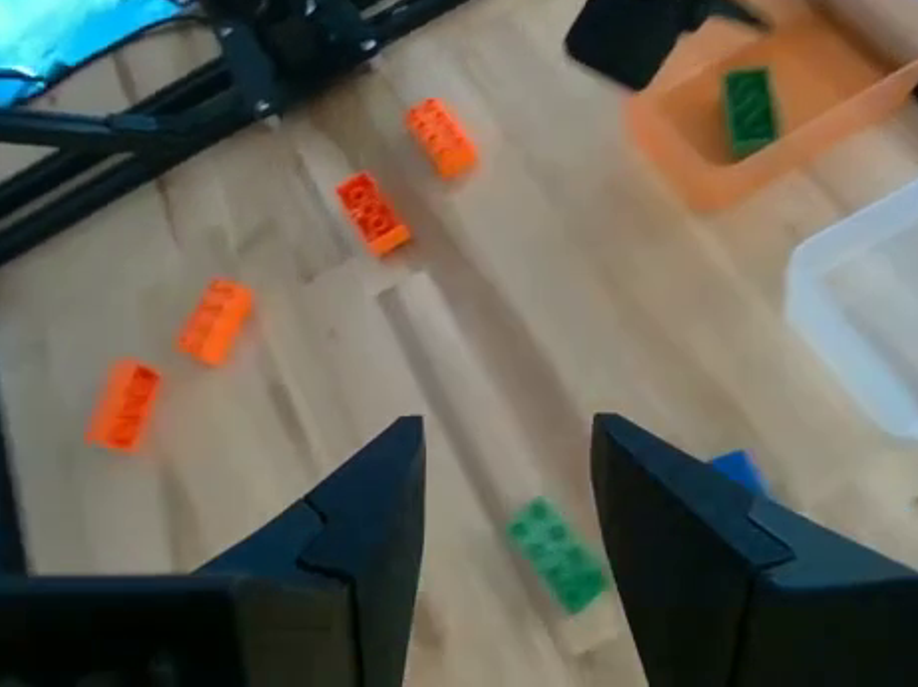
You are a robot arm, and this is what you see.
Let's figure out how wide the green block at 564,560 is. Reply in plain English.
To fit around the green block at 564,560, the fingers should spread 32 mm.

Find the true width of the red-orange block at 126,405. Reply in plain English.
The red-orange block at 126,405 is approximately 35 mm in width.

Which is more close to camera, the red-orange block at 126,405 or the green block at 564,560? Reply in plain English.
Between the red-orange block at 126,405 and the green block at 564,560, the one that comes first in depth is the green block.

